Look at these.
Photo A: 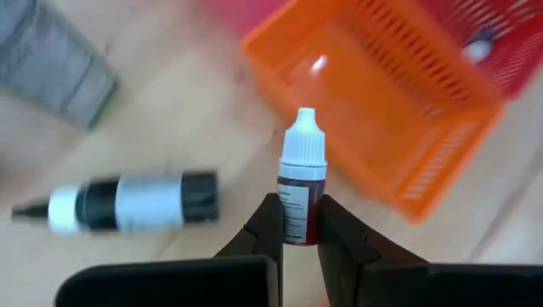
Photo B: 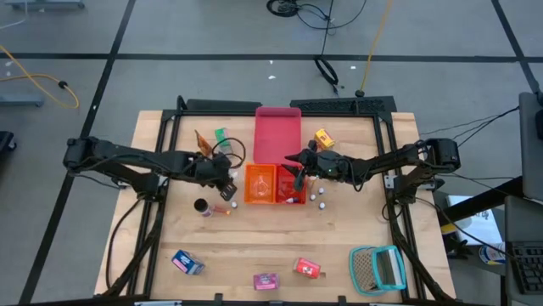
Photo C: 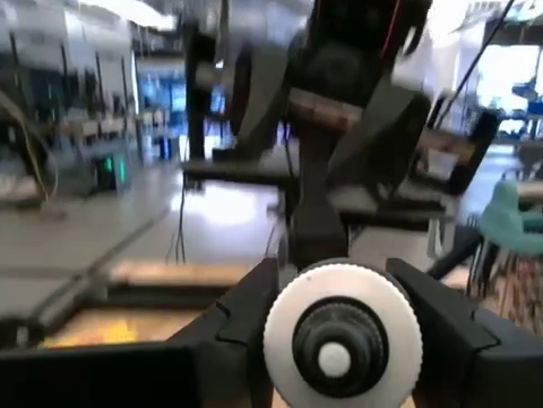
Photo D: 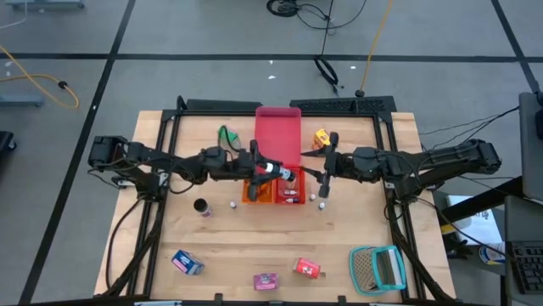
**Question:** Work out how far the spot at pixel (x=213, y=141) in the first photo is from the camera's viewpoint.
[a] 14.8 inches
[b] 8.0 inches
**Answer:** [b] 8.0 inches

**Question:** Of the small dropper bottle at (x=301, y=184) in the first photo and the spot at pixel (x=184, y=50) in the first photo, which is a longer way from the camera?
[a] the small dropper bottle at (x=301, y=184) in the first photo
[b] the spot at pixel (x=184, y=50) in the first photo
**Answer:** [b] the spot at pixel (x=184, y=50) in the first photo

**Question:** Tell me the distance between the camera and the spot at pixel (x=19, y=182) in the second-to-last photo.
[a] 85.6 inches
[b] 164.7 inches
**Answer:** [b] 164.7 inches

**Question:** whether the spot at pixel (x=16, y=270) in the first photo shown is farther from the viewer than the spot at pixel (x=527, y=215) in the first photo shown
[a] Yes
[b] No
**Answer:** [b] No

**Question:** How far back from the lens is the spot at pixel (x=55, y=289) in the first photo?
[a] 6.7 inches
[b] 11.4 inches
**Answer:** [a] 6.7 inches

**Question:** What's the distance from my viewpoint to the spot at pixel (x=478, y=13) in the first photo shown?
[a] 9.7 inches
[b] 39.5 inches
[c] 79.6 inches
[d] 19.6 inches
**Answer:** [a] 9.7 inches

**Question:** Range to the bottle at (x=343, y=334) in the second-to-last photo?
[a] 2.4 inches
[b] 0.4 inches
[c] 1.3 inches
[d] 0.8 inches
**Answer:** [a] 2.4 inches

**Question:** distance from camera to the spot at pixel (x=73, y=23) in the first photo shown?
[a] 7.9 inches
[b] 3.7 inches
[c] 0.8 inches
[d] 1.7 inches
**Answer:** [a] 7.9 inches

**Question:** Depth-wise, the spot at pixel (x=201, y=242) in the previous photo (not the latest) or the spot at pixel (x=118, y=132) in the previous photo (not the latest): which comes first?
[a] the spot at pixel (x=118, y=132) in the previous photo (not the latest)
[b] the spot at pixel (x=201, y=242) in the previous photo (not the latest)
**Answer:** [b] the spot at pixel (x=201, y=242) in the previous photo (not the latest)

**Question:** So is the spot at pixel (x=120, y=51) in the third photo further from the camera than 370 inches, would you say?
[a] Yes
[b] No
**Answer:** [b] No

